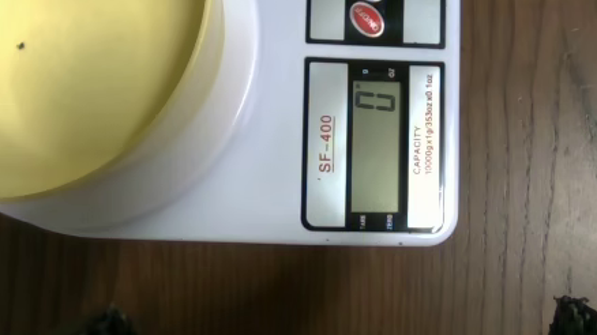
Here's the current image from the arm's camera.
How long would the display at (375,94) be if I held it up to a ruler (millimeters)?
about 51 millimeters
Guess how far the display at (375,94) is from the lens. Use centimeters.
about 17.6 centimeters
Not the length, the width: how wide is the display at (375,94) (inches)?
about 0.7 inches
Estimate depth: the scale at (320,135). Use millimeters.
about 175 millimeters
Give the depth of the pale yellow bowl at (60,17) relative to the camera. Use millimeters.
about 160 millimeters
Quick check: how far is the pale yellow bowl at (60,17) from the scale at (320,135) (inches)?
about 4.1 inches
